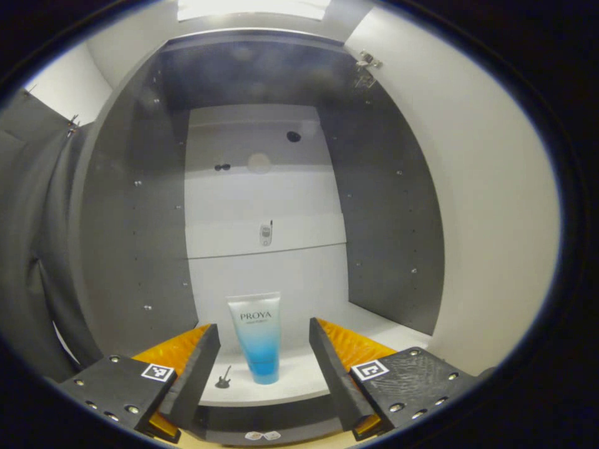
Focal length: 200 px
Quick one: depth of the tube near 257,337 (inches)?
The camera is 6.3 inches from the tube near 257,337.

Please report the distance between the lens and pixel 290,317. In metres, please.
0.405 metres or so.

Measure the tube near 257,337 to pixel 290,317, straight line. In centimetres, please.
About 27.0 centimetres, straight-line.

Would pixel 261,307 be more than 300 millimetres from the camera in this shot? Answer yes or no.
No

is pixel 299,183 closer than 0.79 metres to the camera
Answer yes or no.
Yes

